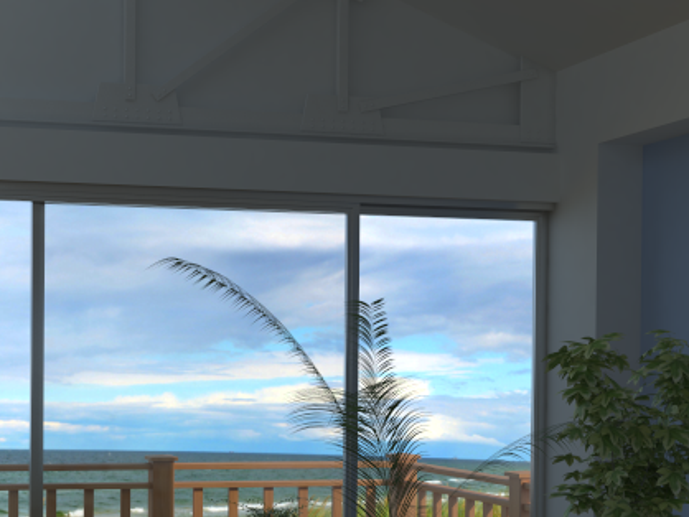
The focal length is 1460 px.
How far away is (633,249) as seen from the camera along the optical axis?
19.8 ft

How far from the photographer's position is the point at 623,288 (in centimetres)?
602

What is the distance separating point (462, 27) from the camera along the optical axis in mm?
6250

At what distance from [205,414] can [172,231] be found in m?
0.74

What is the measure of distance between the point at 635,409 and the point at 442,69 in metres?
2.65

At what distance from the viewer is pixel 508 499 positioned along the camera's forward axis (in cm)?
625

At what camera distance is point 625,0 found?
5.50m

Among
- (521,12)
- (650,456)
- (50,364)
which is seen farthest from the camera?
(521,12)

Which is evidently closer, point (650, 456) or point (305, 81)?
point (650, 456)

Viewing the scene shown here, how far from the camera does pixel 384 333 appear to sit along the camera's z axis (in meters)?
5.50

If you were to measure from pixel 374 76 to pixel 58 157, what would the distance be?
4.56 feet

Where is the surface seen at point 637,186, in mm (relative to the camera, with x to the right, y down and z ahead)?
(1162, -278, 6072)

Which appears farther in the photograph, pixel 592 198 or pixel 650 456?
pixel 592 198

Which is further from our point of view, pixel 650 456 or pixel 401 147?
pixel 401 147

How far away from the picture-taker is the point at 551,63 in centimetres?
630

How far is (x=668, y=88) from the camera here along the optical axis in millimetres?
5573

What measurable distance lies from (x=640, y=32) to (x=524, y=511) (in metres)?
2.02

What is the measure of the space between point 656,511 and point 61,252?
8.54ft

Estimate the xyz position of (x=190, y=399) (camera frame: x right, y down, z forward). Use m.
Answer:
(-0.61, 0.56, 5.74)

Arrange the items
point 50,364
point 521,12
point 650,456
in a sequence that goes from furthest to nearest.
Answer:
point 521,12
point 50,364
point 650,456

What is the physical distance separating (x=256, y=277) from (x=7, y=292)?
1.00 meters

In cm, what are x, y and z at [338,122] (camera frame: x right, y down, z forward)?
(-3, -54, 601)

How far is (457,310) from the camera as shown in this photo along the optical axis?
245 inches
